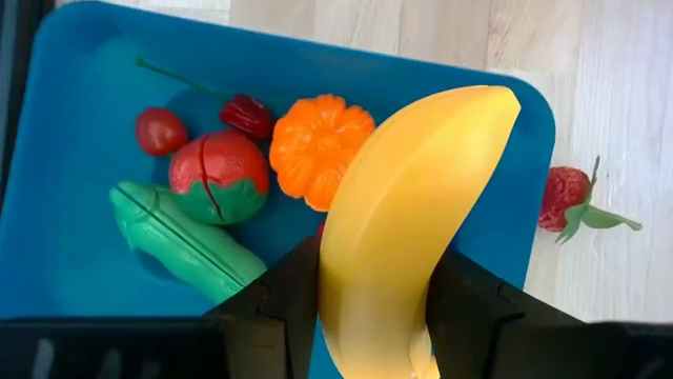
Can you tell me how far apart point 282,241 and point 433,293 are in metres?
0.112

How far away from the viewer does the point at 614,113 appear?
0.179m

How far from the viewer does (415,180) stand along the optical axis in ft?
0.249

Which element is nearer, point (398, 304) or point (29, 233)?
point (398, 304)

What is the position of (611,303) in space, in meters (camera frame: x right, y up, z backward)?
(0.139, -0.057, -0.173)

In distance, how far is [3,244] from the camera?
13.5 cm

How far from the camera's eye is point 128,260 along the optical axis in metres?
0.171

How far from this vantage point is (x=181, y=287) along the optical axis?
17.5 cm

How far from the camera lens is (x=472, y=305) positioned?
6.7 centimetres

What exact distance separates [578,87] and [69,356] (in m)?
0.226

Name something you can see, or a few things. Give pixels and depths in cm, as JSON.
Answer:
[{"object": "yellow banana", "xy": [410, 212], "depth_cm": 7.8}, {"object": "green cucumber", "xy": [180, 242], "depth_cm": 15.7}, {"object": "strawberry", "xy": [567, 198], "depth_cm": 15.0}, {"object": "tub", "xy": [63, 253], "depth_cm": 15.6}]

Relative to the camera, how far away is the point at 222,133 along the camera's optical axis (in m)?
0.159

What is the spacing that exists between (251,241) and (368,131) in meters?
0.087

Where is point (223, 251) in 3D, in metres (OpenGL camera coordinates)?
(-0.055, -0.027, -0.160)

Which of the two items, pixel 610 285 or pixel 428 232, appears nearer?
pixel 428 232

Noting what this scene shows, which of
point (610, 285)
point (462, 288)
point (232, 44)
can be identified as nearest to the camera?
point (462, 288)

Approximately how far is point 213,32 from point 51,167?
0.309 ft

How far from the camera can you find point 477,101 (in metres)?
0.078
